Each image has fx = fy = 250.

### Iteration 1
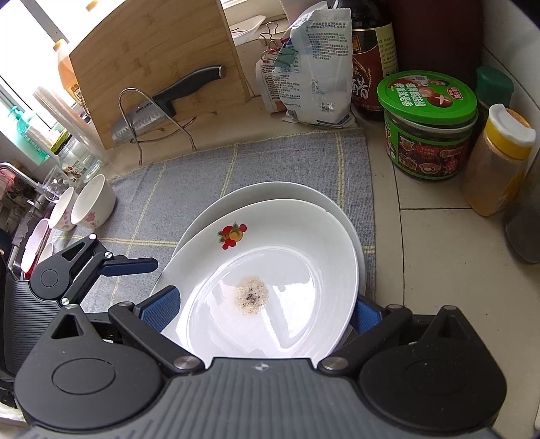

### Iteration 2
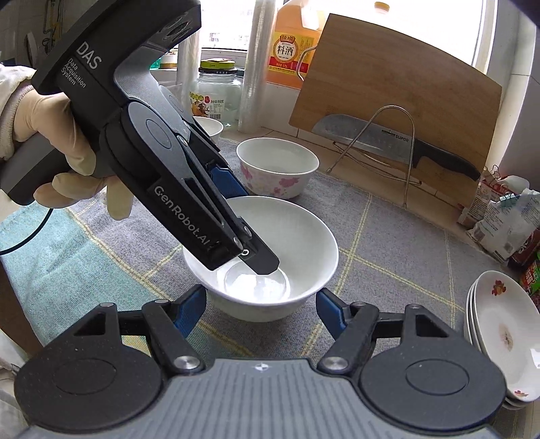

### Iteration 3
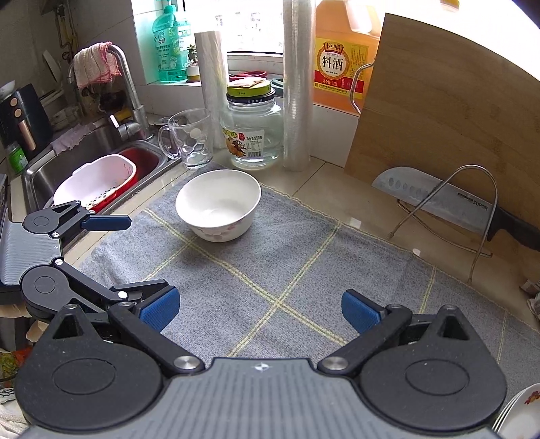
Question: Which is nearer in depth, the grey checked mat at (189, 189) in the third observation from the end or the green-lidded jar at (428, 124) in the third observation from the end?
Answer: the green-lidded jar

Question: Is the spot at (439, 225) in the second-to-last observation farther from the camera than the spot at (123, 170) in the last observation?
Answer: no

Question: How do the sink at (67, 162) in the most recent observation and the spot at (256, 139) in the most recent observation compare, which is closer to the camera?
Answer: the spot at (256, 139) in the most recent observation

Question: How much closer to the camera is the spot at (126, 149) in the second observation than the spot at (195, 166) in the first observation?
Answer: 28.6 cm

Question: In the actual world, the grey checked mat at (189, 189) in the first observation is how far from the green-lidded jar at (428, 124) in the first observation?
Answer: 30.4 cm

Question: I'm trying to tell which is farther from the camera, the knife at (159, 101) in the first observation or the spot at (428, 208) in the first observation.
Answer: the knife at (159, 101) in the first observation

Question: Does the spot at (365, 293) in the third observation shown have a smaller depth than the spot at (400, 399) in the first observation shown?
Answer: no

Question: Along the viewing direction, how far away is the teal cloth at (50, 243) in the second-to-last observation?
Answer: 21.4 cm

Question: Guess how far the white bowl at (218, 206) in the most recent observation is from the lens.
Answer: 36.1 cm

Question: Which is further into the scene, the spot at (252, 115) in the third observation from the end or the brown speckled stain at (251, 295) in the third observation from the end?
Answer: the spot at (252, 115) in the third observation from the end

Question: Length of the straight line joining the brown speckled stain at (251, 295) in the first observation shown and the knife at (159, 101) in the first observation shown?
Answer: 32.3 cm

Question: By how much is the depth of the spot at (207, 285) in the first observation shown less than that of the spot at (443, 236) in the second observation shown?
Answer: 13.2 cm

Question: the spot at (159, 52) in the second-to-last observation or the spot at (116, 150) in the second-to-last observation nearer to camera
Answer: the spot at (116, 150) in the second-to-last observation

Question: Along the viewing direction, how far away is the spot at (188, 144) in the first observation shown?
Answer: 40.8 cm

